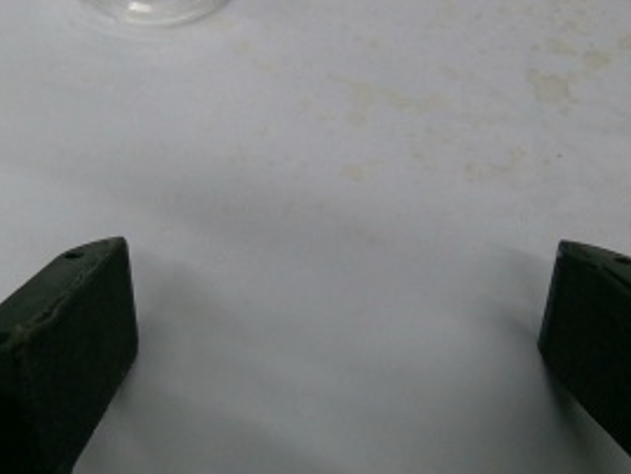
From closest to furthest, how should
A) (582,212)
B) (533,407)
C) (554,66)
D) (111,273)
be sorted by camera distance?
(111,273)
(533,407)
(582,212)
(554,66)

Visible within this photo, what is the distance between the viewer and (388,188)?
0.12 metres

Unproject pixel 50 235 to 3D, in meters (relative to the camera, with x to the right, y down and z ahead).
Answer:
(-0.059, 0.000, 0.111)

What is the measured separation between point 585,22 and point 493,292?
0.10 metres

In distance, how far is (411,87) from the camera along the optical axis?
137mm

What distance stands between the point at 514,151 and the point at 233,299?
7.8 centimetres

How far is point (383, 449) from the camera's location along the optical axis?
0.09 metres

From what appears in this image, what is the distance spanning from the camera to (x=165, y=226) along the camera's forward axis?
4.45 inches

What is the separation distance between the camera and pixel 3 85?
131mm

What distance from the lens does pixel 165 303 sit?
0.10 meters

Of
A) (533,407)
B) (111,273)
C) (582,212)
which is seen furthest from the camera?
(582,212)

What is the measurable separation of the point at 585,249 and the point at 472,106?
60 mm

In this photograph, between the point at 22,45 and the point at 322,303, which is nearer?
the point at 322,303

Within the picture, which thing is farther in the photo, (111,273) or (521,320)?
(521,320)

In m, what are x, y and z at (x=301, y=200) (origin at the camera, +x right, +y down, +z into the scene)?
(-0.003, -0.008, 0.118)

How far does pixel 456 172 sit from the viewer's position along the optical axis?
0.407 ft

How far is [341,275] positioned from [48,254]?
64mm

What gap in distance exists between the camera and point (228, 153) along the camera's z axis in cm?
12.4

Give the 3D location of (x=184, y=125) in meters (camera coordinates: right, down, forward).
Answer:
(-0.033, -0.028, 0.127)

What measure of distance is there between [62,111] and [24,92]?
0.01m

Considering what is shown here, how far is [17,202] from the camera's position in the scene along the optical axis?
11.4cm

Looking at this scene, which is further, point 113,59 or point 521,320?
point 113,59

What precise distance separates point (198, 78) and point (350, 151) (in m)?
0.05
